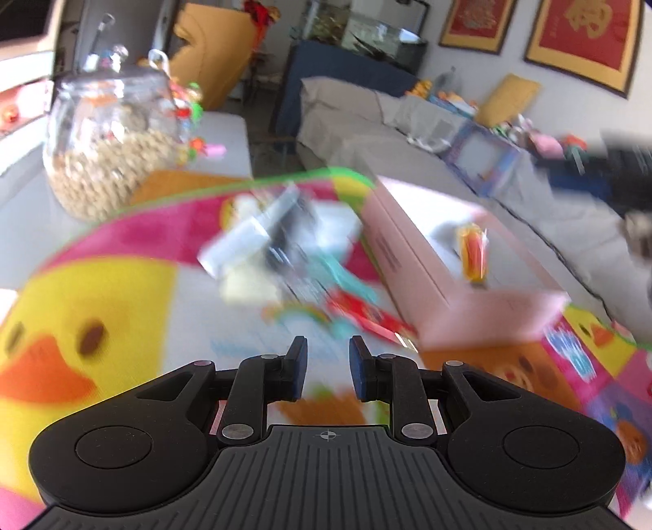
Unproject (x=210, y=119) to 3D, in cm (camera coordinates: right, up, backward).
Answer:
(-47.4, 62.1, -109.0)

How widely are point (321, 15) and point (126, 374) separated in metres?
2.490

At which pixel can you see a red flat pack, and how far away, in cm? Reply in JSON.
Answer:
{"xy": [371, 318], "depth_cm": 22.6}

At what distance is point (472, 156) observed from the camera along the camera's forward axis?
1262mm

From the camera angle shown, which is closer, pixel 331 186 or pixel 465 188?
pixel 331 186

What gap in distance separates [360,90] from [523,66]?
111.8 cm

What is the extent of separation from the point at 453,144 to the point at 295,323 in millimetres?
1533

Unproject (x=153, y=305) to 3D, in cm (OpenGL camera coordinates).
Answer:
(-12.3, -2.6, -19.2)

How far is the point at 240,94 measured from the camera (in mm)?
3313

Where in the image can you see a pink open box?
(460, 281)

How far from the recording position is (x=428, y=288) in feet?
0.801

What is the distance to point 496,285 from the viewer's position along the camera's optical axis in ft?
1.217

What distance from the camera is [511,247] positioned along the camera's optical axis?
0.366 meters

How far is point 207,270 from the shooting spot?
0.232 metres

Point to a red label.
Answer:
(472, 253)

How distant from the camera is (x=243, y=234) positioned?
0.742ft

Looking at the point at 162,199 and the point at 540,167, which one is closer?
the point at 162,199

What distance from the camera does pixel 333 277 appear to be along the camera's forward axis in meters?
0.252

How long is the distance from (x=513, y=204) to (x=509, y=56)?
1.053 meters

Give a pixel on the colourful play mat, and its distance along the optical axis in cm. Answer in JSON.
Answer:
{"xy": [102, 285], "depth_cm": 18.7}

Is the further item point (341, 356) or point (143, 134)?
point (143, 134)
